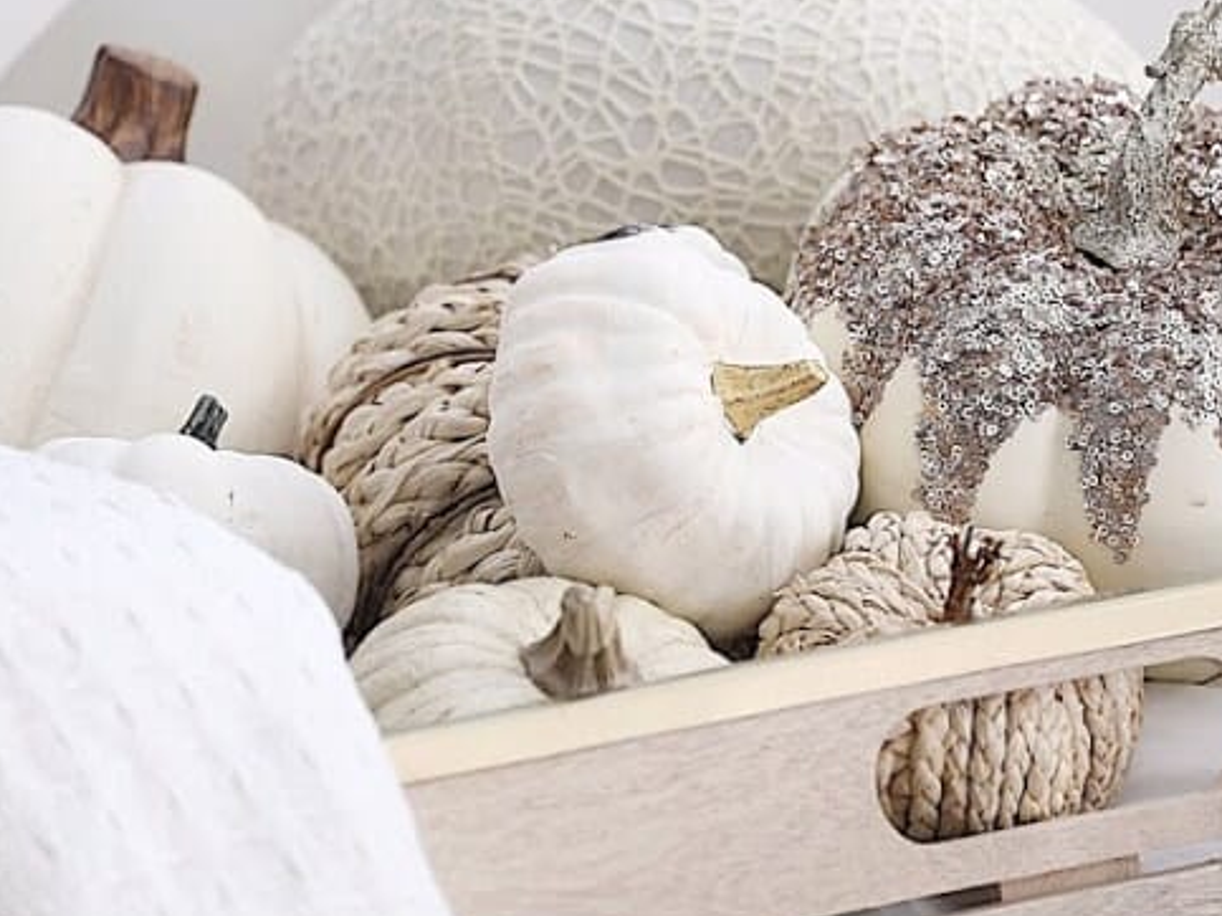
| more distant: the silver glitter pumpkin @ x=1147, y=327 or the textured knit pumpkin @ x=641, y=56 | The textured knit pumpkin. |
